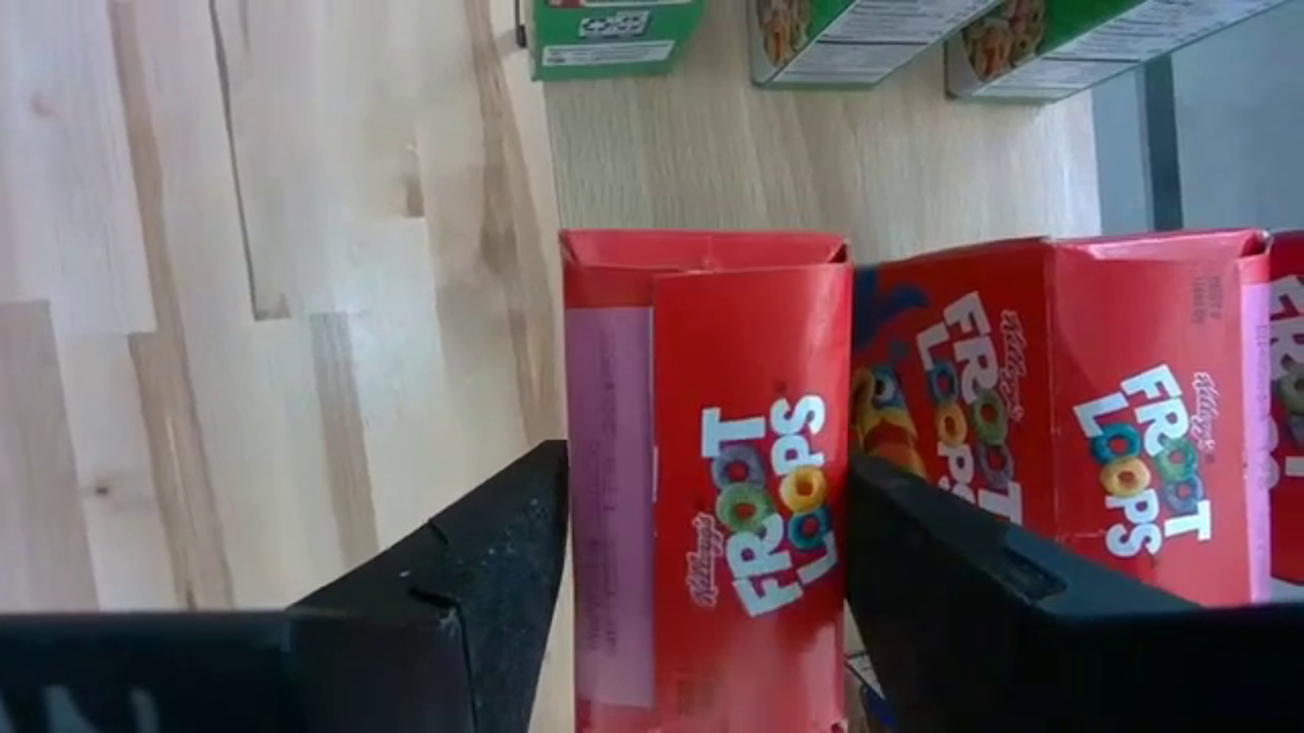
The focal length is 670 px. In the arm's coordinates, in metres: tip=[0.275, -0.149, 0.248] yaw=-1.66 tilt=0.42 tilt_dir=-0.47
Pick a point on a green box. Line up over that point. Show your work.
Green box: pixel (600, 39)
Spot straight below the gripper: (713, 477)
Offset right in the picture: about -0.013 m
Offset up in the picture: about 0.105 m
Picture right, in the arm's axes = (cos(yaw), sin(yaw)) = (cos(-1.66), sin(-1.66)) = (-0.089, -0.996)
Picture up, in the arm's axes = (-sin(yaw), cos(yaw)) = (0.996, -0.089)
Move = offset right * picture right + offset up * picture up = -0.013 * (-0.089, -0.996) + 0.105 * (0.996, -0.089) = (0.106, 0.004) m
Target = tip + move = (0.275, -0.149) + (0.106, 0.004) = (0.381, -0.145) m
Distance to move = sqrt(0.106^2 + 0.004^2) = 0.106 m
Lined up to begin with (within 0.02 m)? 0.106 >= 0.02, so no
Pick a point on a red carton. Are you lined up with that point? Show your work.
Red carton: pixel (1062, 359)
Spot straight below the gripper: (713, 477)
Offset right in the picture: about 0.054 m
Offset up in the picture: about 0.019 m
Picture right, in the arm's axes = (cos(yaw), sin(yaw)) = (cos(-1.66), sin(-1.66)) = (-0.089, -0.996)
Picture up, in the arm's axes = (-sin(yaw), cos(yaw)) = (0.996, -0.089)
Move = offset right * picture right + offset up * picture up = 0.054 * (-0.089, -0.996) + 0.019 * (0.996, -0.089) = (0.014, -0.055) m
Target = tip + move = (0.275, -0.149) + (0.014, -0.055) = (0.289, -0.204) m
Distance to move = sqrt(0.014^2 + (-0.055)^2) = 0.057 m
Lined up (within 0.02 m)? 0.057 >= 0.02, so no
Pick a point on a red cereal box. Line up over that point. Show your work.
Red cereal box: pixel (708, 312)
Spot straight below the gripper: (713, 477)
Offset right in the picture: about -0.007 m
Offset up in the picture: about 0.024 m
Picture right, in the arm's axes = (cos(yaw), sin(yaw)) = (cos(-1.66), sin(-1.66)) = (-0.089, -0.996)
Picture up, in the arm's axes = (-sin(yaw), cos(yaw)) = (0.996, -0.089)
Move = offset right * picture right + offset up * picture up = -0.007 * (-0.089, -0.996) + 0.024 * (0.996, -0.089) = (0.025, 0.005) m
Target = tip + move = (0.275, -0.149) + (0.025, 0.005) = (0.300, -0.144) m
Distance to move = sqrt(0.025^2 + 0.005^2) = 0.025 m
Lined up to begin with (within 0.02 m)? 0.025 >= 0.02, so no
